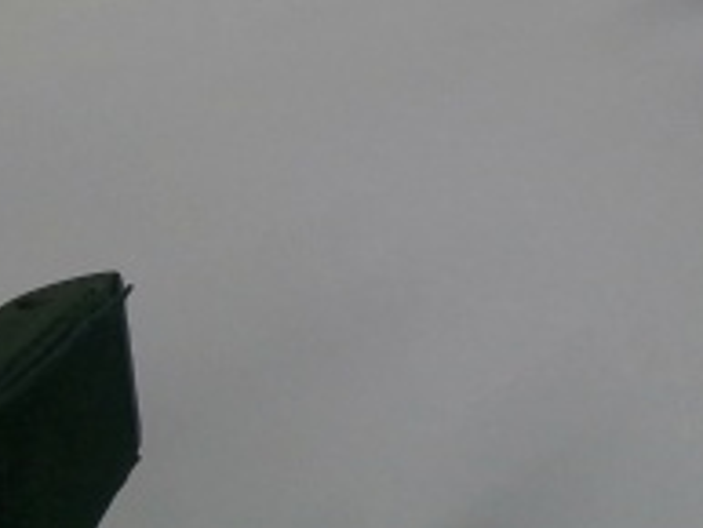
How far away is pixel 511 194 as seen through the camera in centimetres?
24.4

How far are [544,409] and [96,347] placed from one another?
124mm

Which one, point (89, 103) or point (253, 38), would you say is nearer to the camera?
point (89, 103)

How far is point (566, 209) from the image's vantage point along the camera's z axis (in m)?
0.239

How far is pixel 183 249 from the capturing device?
0.739ft

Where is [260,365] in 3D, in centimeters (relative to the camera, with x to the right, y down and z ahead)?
(-2.1, 2.5, 19.4)

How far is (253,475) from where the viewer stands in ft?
0.562

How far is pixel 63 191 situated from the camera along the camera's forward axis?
24.4 centimetres

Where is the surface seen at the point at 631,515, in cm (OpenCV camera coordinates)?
(5.9, 5.3, 16.3)

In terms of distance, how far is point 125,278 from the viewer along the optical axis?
216mm

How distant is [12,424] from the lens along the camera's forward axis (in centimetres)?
7.2

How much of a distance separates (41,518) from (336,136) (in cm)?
20.3

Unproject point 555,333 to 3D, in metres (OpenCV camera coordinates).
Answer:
(0.053, 0.018, 0.202)

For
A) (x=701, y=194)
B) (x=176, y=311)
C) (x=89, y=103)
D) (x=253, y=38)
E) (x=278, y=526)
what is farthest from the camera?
(x=253, y=38)

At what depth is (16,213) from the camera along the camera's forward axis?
0.236 meters

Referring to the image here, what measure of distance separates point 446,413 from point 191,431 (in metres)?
0.058

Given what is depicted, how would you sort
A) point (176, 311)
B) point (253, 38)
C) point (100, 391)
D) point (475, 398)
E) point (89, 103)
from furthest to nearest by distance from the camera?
point (253, 38) → point (89, 103) → point (176, 311) → point (475, 398) → point (100, 391)

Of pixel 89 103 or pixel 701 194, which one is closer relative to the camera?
pixel 701 194

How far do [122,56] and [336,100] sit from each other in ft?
0.281

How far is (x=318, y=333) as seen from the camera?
0.202m

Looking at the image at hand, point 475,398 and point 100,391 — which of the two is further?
point 475,398

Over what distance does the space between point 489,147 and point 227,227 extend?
9.2cm
